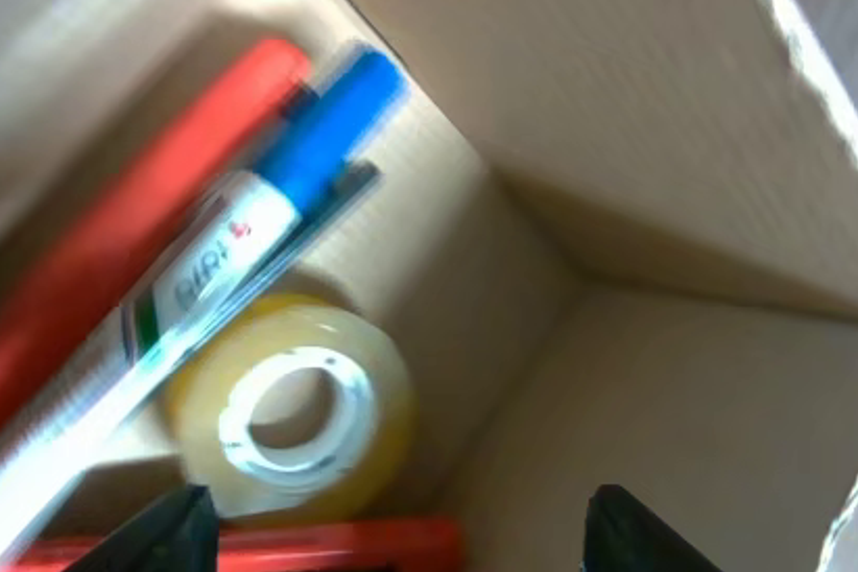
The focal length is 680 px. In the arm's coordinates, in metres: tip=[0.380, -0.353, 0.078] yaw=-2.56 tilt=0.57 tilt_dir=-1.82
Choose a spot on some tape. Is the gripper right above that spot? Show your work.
Tape: pixel (291, 399)
Where the gripper would land: (262, 407)
Error right in the picture: about 0.009 m
Error up in the picture: about 0.000 m
Picture right, in the arm's axes = (cos(yaw), sin(yaw)) = (cos(-2.56), sin(-2.56)) = (-0.836, -0.549)
Picture up, in the arm's axes = (-sin(yaw), cos(yaw)) = (0.549, -0.836)
Move = error right * picture right + error up * picture up = 0.009 * (-0.836, -0.549) + 0.000 * (0.549, -0.836) = (-0.008, -0.005) m
Goal = tip + move = (0.380, -0.353) + (-0.008, -0.005) = (0.372, -0.358) m
Length of the move = sqrt((-0.008)^2 + (-0.005)^2) = 0.009 m
Lined up (within 0.02 m)? 0.009 < 0.02, so yes
